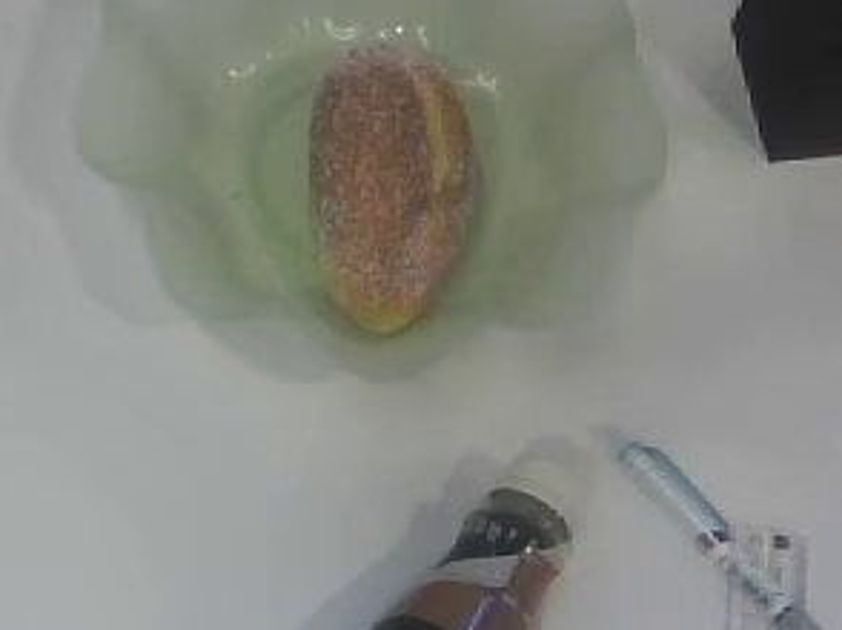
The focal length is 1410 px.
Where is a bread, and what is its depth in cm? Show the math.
Pixel: (388, 124)
Edge pixels: (392, 47), (392, 330)
Apparent span = 330 - 47 = 283 px
Actual span ≈ 10.8 cm
Distance from the camera = focal length * actual span / apparent span = 1410 * 10.8 / 283 = 53.8 cm
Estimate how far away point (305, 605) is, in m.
0.508
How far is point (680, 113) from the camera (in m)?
0.605
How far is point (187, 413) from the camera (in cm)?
52.8
